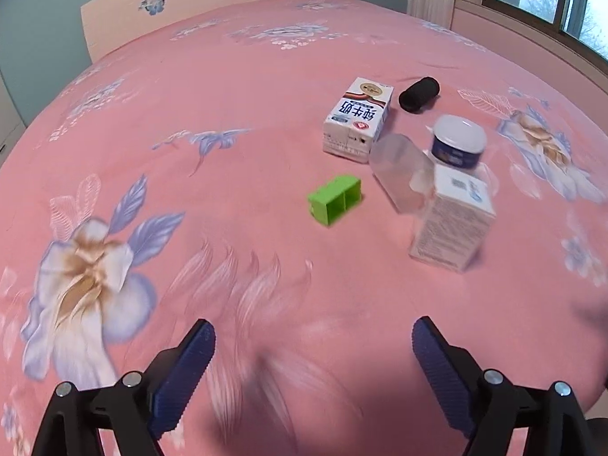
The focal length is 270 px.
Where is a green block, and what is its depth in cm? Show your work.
Pixel: (331, 201)
Endpoints: (327, 184), (346, 212)
Apparent span = √((346 - 327)² + (212 - 184)²) = 34 px
Real span ≈ 2.7 cm
Depth = focal length × real span / apparent span = 270 × 2.7 / 34 = 21.4 cm
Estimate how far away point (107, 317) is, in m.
0.165
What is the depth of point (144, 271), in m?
0.186
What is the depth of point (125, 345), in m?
0.152
